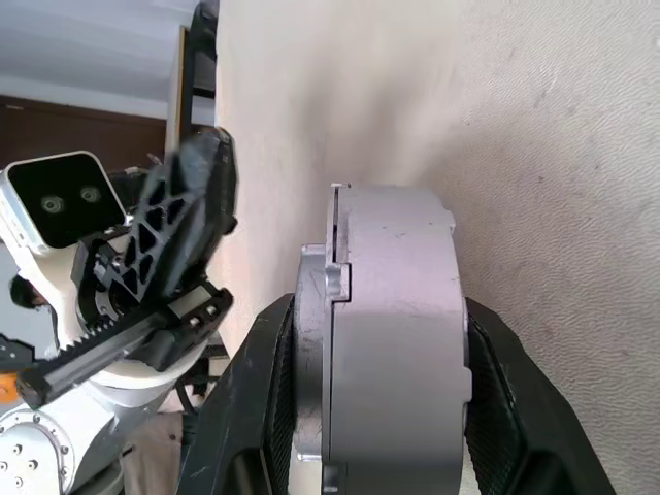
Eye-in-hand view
Pixel 490,152 has a depth from the camera of 118 millimeters.
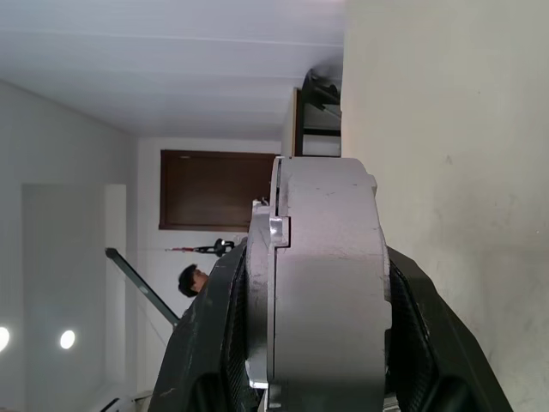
Pixel 263,340 has a depth from the camera of 72 millimeters.
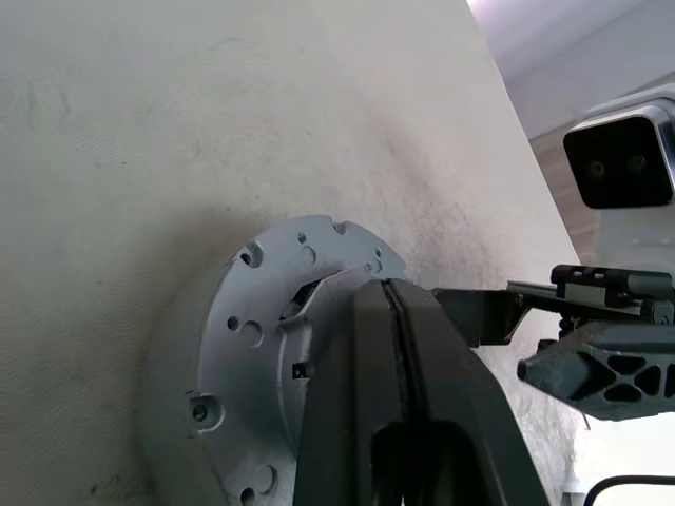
Pixel 151,182 has a depth from the camera of 117 millimeters.
